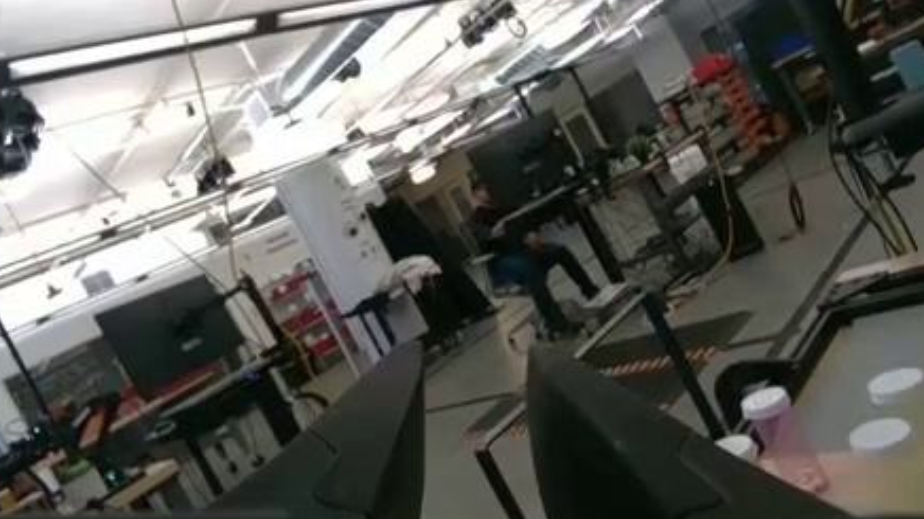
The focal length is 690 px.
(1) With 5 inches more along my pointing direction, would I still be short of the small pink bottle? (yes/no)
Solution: Yes.
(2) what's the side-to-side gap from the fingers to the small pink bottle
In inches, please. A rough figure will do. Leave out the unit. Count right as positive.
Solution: +8
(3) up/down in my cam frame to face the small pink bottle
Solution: down
